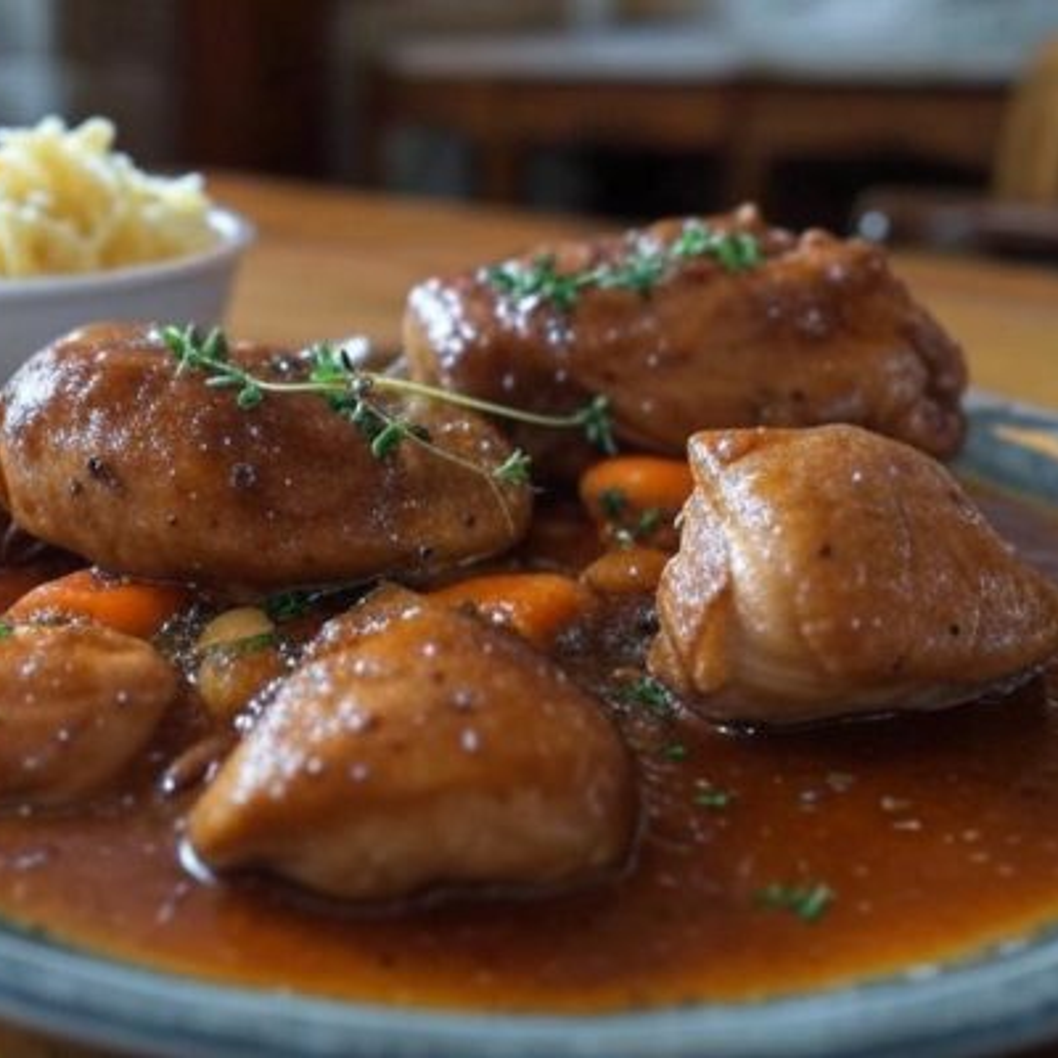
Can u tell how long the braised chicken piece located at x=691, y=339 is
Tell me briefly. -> Somewhere around 0.106 metres.
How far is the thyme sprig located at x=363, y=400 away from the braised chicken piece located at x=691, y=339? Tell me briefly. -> 0.074 metres or so.
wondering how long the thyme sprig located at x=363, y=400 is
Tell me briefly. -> Approximately 0.079 metres.
